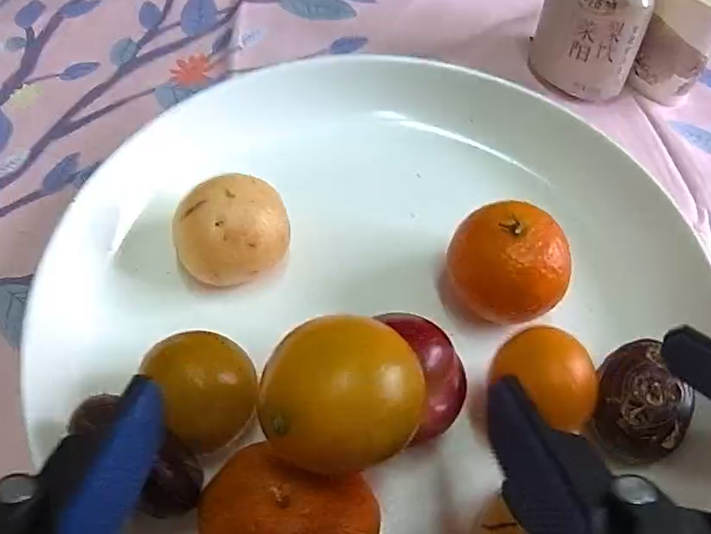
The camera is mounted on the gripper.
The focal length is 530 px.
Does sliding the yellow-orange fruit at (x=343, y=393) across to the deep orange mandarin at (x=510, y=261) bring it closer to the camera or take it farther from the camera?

farther

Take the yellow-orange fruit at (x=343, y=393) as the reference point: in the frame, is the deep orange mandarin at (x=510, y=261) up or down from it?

up

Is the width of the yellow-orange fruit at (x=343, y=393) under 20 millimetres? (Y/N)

N

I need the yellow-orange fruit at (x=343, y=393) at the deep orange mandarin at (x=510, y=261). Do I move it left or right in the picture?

right

